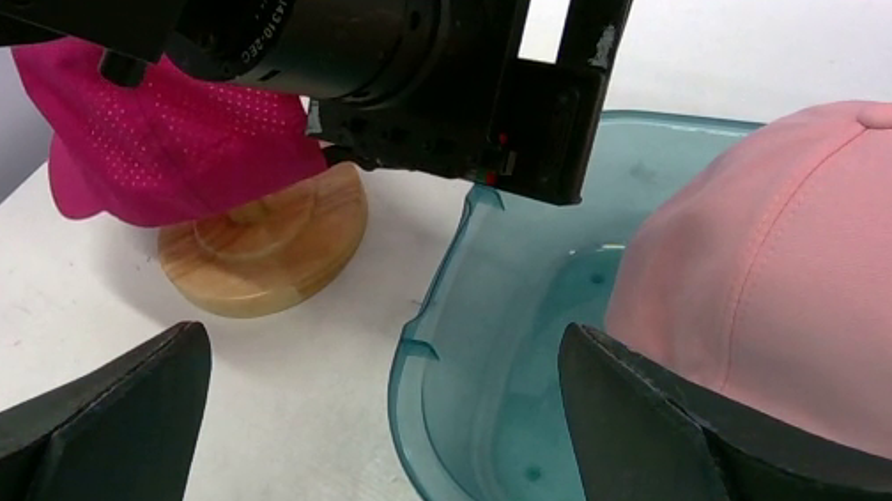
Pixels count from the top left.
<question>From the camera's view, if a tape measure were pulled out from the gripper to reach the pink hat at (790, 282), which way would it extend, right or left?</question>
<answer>Right</answer>
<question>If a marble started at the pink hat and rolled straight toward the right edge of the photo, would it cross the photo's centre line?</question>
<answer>No</answer>
